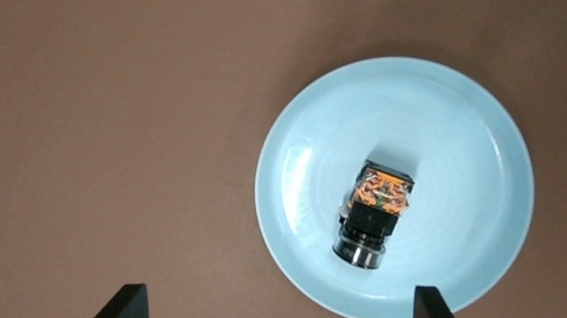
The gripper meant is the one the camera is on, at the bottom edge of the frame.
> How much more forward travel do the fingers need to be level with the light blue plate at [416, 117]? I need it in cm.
14.8 centimetres in the pointing direction.
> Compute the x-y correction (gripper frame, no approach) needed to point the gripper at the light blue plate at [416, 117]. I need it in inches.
It's 3.2 inches to the right and 2.6 inches up.
